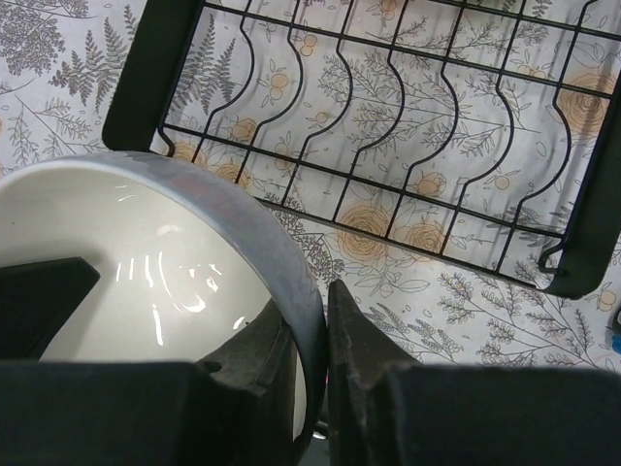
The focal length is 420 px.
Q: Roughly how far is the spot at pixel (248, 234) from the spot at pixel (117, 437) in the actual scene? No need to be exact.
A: ~7cm
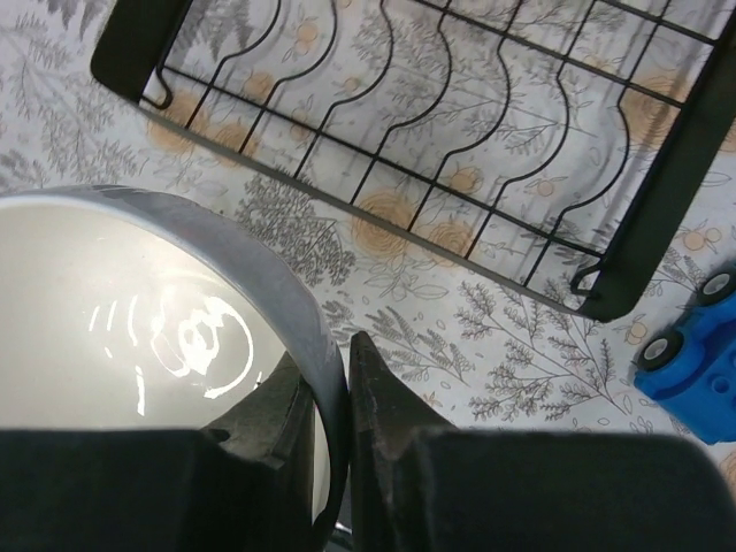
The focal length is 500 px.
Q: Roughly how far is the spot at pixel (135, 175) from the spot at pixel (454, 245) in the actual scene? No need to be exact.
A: ~21cm
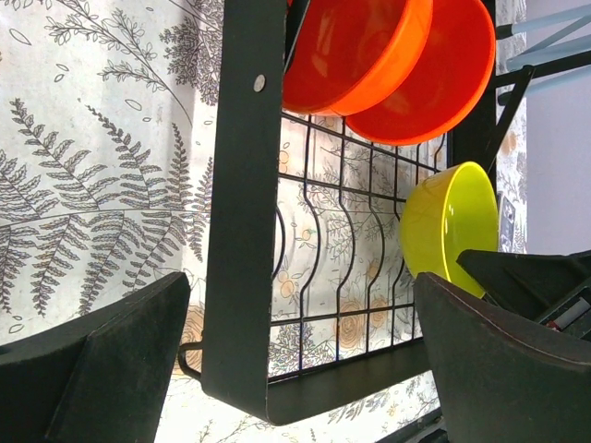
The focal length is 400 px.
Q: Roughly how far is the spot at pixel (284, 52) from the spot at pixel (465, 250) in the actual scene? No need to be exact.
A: ~23cm
